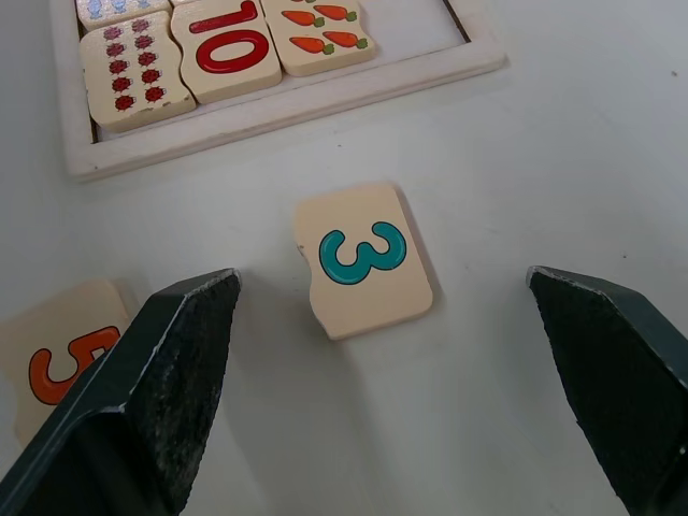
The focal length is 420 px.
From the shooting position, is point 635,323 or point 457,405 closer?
point 635,323

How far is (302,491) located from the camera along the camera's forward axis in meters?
0.091

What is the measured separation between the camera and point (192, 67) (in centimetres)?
12.3

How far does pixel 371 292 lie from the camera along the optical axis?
104mm

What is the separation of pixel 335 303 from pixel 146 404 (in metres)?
0.052

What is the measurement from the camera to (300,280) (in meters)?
0.106

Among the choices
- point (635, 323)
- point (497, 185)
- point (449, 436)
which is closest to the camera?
point (635, 323)

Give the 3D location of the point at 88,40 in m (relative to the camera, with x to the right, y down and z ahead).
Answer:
(-0.078, -0.066, 0.128)

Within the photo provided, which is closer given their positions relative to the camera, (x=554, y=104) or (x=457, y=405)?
(x=457, y=405)

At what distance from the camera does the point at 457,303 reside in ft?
0.339

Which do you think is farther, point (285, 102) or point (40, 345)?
point (285, 102)

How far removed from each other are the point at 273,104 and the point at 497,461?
10.8cm

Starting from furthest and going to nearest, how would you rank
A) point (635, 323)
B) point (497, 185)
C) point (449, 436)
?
point (497, 185) > point (449, 436) > point (635, 323)

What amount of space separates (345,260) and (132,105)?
0.076m

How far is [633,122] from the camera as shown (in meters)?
0.120

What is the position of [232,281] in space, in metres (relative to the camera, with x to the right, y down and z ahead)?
(-0.027, 0.006, 0.101)

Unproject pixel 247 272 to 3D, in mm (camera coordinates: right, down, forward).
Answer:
(-24, 4, 107)

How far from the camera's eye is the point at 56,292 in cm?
10.6

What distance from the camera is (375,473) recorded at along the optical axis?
0.092 meters

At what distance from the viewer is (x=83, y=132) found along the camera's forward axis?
12.1 cm

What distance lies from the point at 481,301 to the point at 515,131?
5.2 centimetres

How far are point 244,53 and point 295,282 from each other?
71mm

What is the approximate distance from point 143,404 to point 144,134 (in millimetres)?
86
